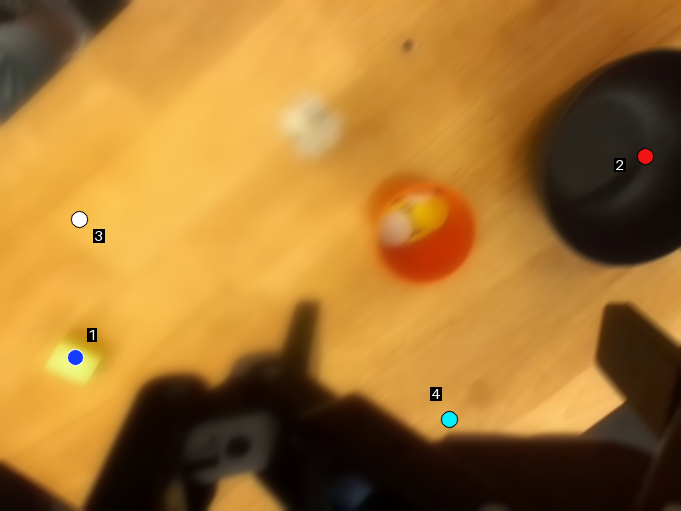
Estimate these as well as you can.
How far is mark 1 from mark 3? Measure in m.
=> About 0.116 m
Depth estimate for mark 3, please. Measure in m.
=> About 0.432 m
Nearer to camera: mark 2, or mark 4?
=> Mark 2
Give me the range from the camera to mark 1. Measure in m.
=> About 0.446 m
